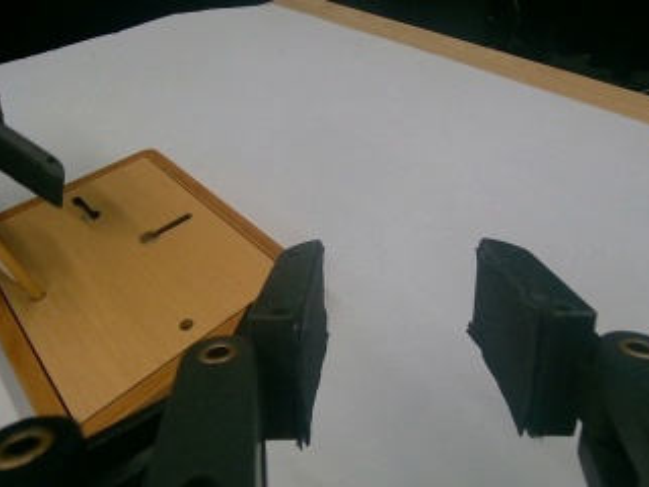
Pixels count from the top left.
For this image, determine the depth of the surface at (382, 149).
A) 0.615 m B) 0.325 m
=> B) 0.325 m
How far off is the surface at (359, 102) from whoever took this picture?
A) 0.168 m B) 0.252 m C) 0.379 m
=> C) 0.379 m
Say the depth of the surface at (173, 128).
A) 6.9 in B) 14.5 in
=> B) 14.5 in
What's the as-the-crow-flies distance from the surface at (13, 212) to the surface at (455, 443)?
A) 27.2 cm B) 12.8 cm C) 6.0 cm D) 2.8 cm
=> A) 27.2 cm
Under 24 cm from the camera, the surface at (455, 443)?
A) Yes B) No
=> A) Yes
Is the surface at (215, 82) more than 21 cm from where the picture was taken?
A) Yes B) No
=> A) Yes
